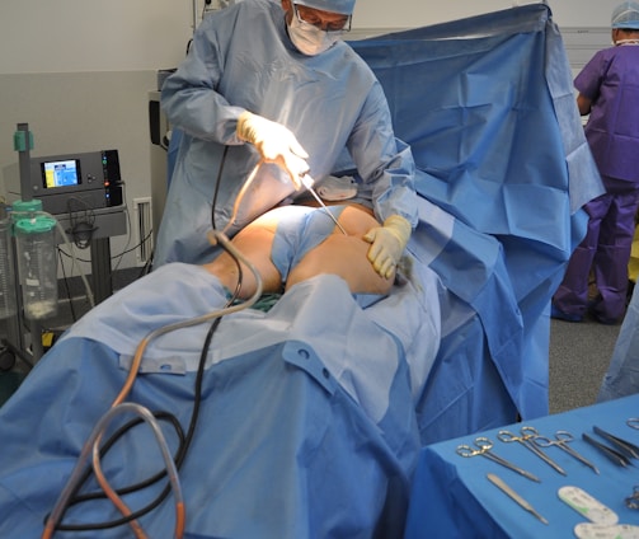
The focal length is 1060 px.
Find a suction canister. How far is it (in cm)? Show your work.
Location: (36, 259)
Edges: (31, 201), (42, 318)
Apparent size = sqrt((42 - 31)^2 + (318 - 201)^2) = 118 px
True size ≈ 32.8 cm
Depth = focal length * true size / apparent size = 1060 * 32.8 / 118 = 294.6 cm
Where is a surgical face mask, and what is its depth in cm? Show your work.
Location: (310, 37)
Edges: (289, 28), (332, 46)
Apparent size = sqrt((332 - 289)^2 + (46 - 28)^2) = 47 px
True size ≈ 11.1 cm
Depth = focal length * true size / apparent size = 1060 * 11.1 / 47 = 250.3 cm
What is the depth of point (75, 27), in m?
3.93
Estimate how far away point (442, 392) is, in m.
2.43
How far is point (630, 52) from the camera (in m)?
3.83
